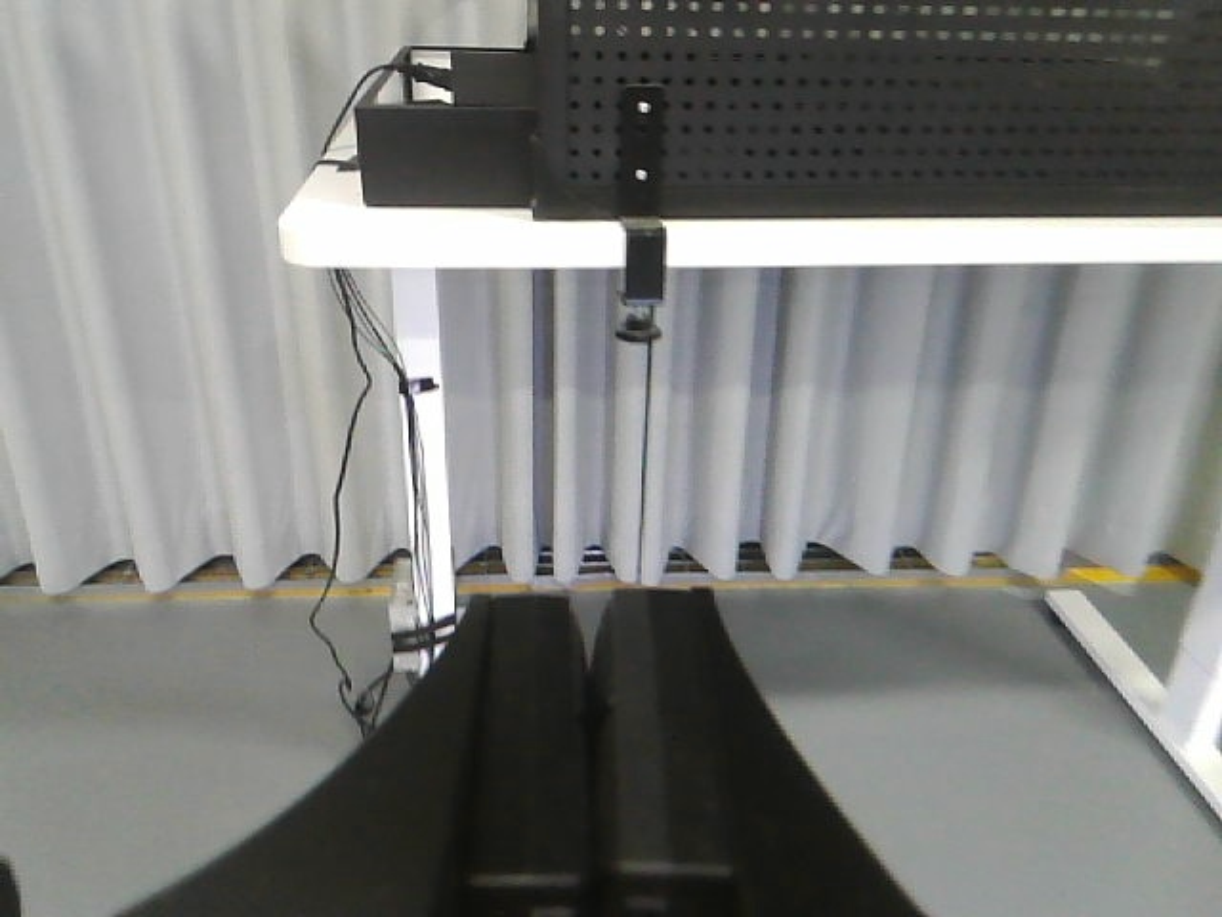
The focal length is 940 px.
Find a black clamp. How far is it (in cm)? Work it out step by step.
Location: (642, 104)
Endpoints: (641, 342), (643, 85)
Span in pixels = sqrt((643 - 641)^2 + (342 - 85)^2) = 257 px
Actual span ≈ 18.4 cm
Distance from the camera = focal length * actual span / span in pixels = 940 * 18.4 / 257 = 67.3 cm
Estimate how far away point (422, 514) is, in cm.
105.2
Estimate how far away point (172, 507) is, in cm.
159.1
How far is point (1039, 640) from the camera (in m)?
1.580
